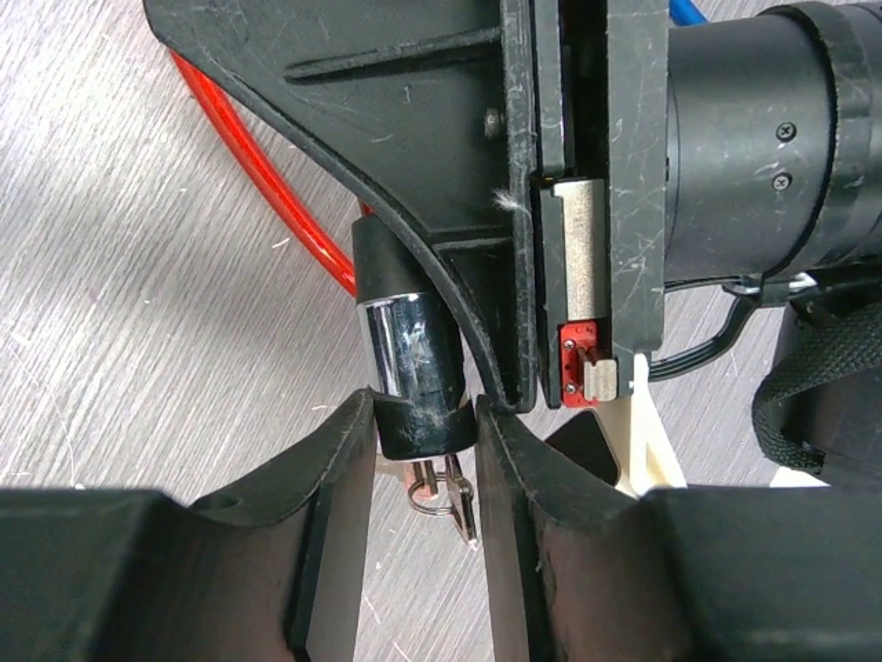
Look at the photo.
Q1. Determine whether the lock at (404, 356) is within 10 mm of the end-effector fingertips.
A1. no

